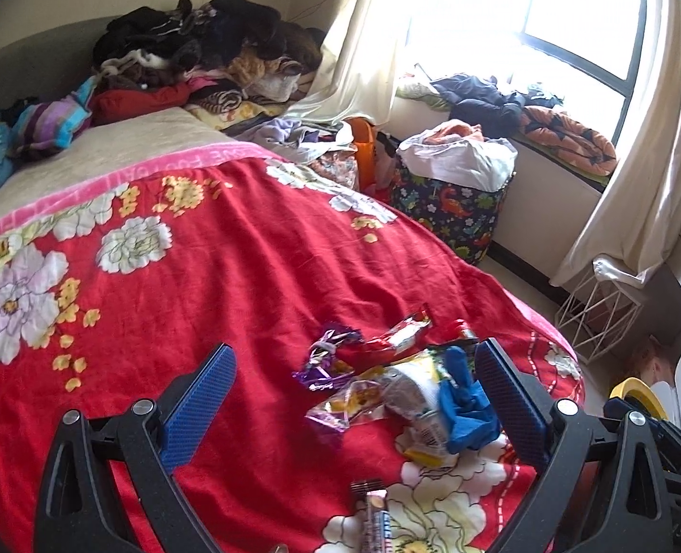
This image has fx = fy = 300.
Q1. Range to the red wrapper seen at column 400, row 335? Use cm. Leave out the unit.
A1. 25.4

Q2. Tell me the distance between the purple wrapper seen at column 325, row 353 and the red wrapper seen at column 400, row 335. Use cm. Leave out the unit.
A2. 7.5

Q3. depth of the purple wrapper seen at column 325, row 353
Use cm. Leave out the unit.
A3. 21.5

Q4. Compare the depth of the crumpled blue glove seen at column 466, row 401 and the spot at pixel column 311, row 54; which is closer to the camera?
A4. crumpled blue glove seen at column 466, row 401

Q5. Range to the spot at pixel column 294, row 406? Use cm. Leave out the unit.
A5. 19.2

Q6. From where this photo was taken, how far away is the spot at pixel column 536, row 249? Use cm. Leave out the unit.
A6. 127.2

